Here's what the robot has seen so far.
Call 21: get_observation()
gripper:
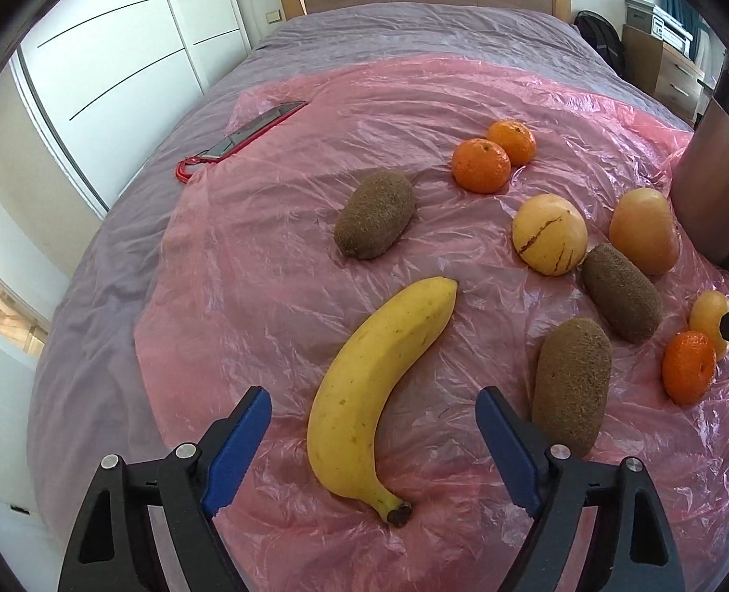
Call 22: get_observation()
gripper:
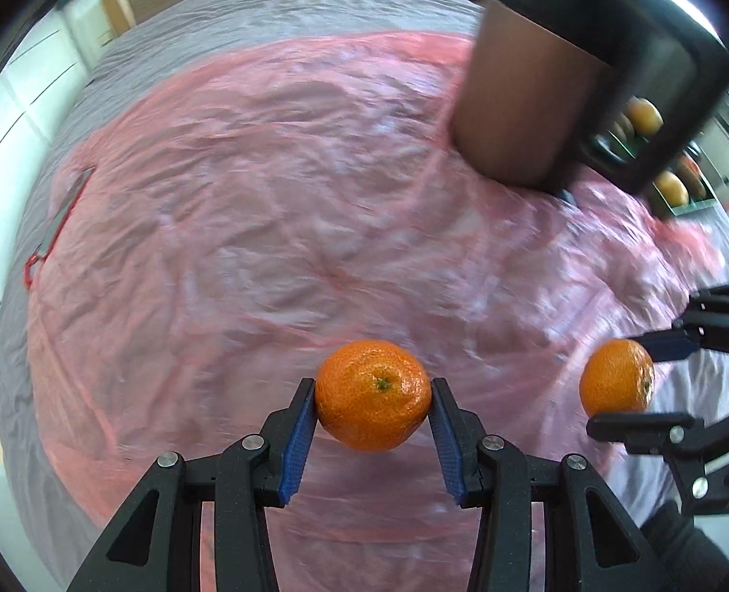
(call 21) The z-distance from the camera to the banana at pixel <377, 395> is 0.124 metres.
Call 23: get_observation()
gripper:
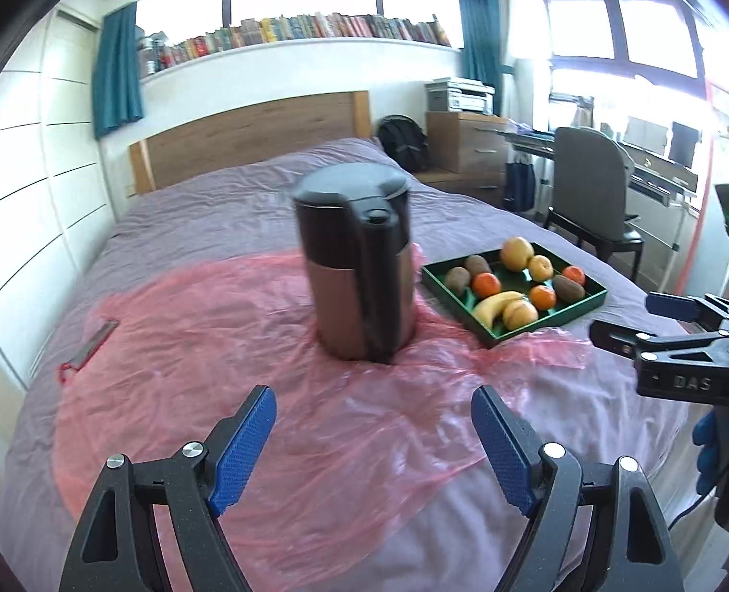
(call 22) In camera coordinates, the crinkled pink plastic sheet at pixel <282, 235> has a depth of 0.188 metres.
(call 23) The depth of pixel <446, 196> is 0.968 metres.
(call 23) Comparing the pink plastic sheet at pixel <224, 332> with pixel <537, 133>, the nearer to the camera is the pink plastic sheet at pixel <224, 332>.
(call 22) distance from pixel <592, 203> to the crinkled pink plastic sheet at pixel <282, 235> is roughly 0.261 metres
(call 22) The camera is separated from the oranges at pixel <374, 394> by 0.090 metres.
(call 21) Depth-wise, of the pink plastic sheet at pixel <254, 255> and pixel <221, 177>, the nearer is the pink plastic sheet at pixel <254, 255>.
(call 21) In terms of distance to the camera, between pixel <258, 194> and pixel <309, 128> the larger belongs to pixel <309, 128>.
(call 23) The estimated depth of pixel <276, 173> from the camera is 1.288 metres.
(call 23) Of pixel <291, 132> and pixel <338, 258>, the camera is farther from pixel <291, 132>.
